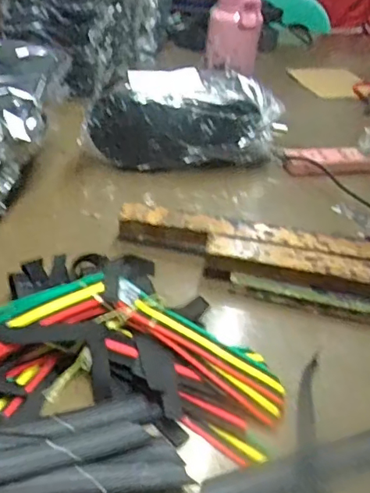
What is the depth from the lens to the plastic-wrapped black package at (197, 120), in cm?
82.5
